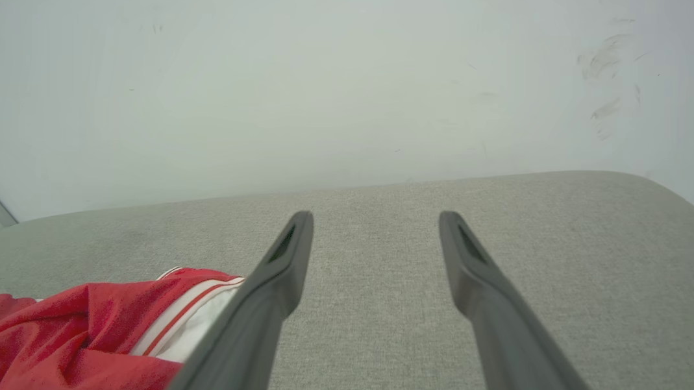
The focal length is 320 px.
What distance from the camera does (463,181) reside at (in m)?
0.434

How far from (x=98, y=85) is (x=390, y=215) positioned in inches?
24.79

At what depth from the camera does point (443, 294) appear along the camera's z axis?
10.15 inches

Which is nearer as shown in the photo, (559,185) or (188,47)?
(559,185)

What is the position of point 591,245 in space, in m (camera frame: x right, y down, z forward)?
(0.234, 0.048, 0.280)

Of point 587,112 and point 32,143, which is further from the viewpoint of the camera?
point 32,143

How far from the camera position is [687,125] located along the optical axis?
0.501 meters

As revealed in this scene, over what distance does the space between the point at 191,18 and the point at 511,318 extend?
646 millimetres

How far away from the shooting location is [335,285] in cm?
28.8

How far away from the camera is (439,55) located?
51.4cm

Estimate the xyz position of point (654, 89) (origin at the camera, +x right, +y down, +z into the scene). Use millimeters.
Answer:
(522, -181, 484)

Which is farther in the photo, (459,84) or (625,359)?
(459,84)

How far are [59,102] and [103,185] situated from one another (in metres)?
0.193

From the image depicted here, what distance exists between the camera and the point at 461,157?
1.960ft

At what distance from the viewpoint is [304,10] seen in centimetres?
51.1

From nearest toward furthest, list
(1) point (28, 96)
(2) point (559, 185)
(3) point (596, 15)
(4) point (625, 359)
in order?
(4) point (625, 359), (2) point (559, 185), (3) point (596, 15), (1) point (28, 96)

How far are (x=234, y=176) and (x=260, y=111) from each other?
0.162 meters

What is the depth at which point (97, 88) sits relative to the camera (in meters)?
0.630

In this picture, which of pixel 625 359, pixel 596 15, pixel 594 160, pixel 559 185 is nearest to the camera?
pixel 625 359

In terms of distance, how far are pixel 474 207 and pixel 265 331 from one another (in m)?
0.336

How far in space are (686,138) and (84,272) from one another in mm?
960

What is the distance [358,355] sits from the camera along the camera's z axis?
22.7 cm

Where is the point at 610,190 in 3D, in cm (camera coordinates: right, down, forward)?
(32.5, -0.6, 35.9)
